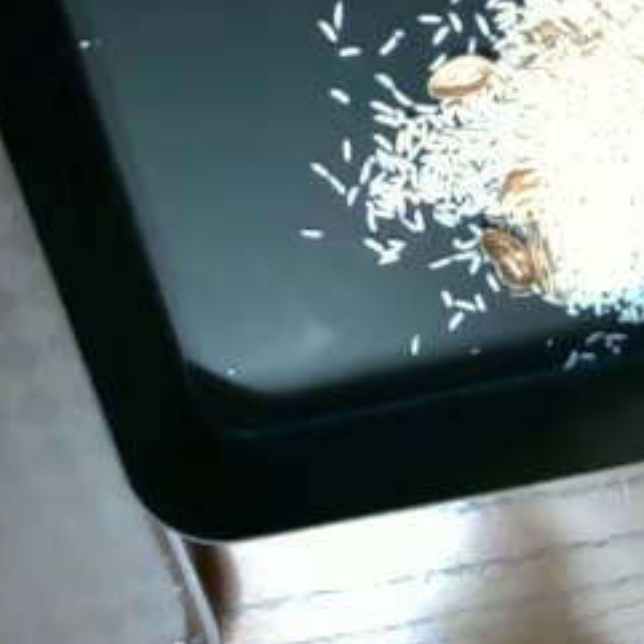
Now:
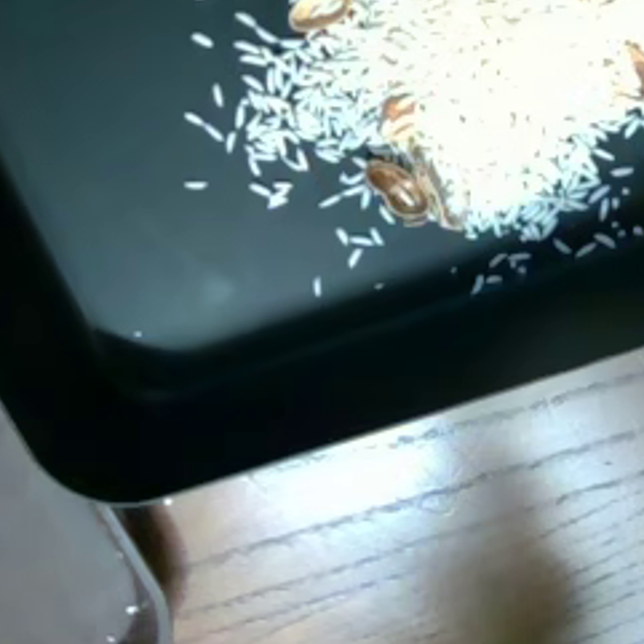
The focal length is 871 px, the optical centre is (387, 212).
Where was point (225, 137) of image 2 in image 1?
[348, 191]
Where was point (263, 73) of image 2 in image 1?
[394, 134]
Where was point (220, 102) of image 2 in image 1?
[348, 157]
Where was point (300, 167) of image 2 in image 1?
[416, 227]
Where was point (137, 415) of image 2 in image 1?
[220, 452]
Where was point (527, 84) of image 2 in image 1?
out of view
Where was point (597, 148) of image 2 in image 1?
out of view
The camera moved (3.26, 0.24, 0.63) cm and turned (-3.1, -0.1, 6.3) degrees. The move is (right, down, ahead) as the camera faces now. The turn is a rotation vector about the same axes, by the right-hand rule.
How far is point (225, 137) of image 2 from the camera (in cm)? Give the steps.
Match in image 1: (348, 191)
Lens distortion: small
Without the rotation = (348, 191) rotated by (3.1, 0.1, -6.3) degrees = (345, 148)
Parallax in x = 345 - 225 = 120 px
Pixels from centre = 345 - 387 = -42 px
Depth = (focal length * move right - pixels from centre * move ahead) / parallax = (871 * 3.26 - (-42) * 0.63) / 120 = (2839.46 - (-26.46)) / 120 = 2865.92 / 120 = 23.9 cm
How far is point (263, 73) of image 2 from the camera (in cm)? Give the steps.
Match in image 1: (394, 134)
Lens distortion: small
Without the rotation = (394, 134) rotated by (3.1, 0.1, -6.3) degrees = (384, 86)
Parallax in x = 384 - 263 = 121 px
Pixels from centre = 384 - 387 = -3 px
Depth = (focal length * move right - pixels from centre * move ahead) / parallax = (871 * 3.26 - (-3) * 0.63) / 121 = (2839.46 - (-1.89)) / 121 = 2841.35 / 121 = 23.5 cm
